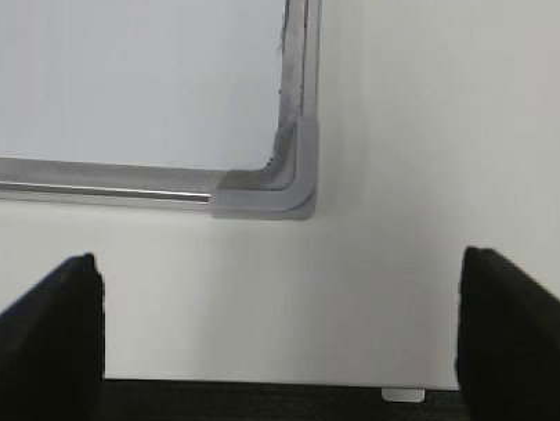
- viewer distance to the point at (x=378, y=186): 12 in
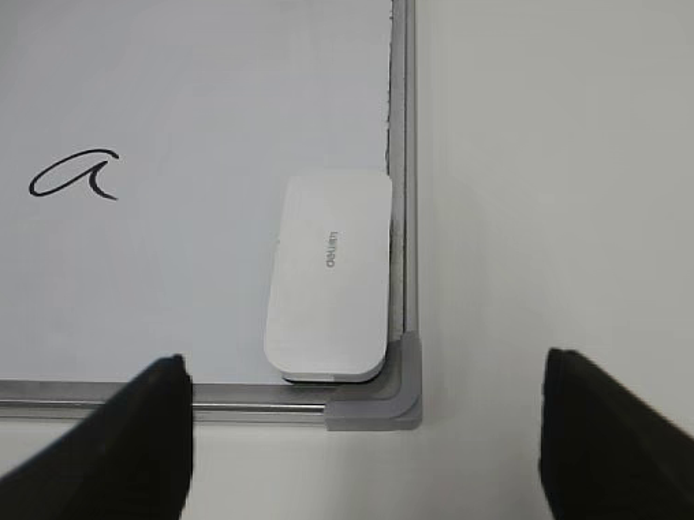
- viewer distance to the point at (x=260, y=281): 15 in
